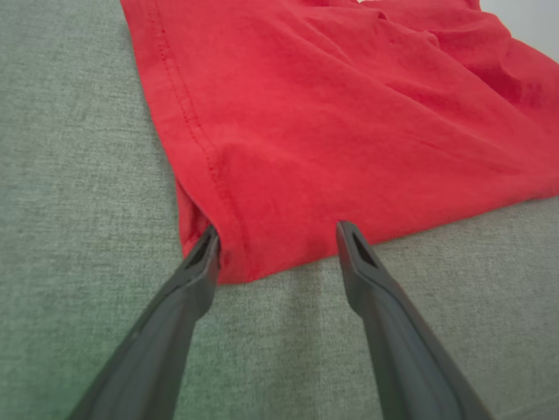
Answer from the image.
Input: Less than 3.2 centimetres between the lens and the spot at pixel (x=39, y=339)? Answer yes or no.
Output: No
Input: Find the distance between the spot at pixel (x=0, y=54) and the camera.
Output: 11.9 centimetres
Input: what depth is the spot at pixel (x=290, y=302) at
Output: 10.8 centimetres
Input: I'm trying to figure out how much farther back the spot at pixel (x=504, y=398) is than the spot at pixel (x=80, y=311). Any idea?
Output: 3.5 centimetres
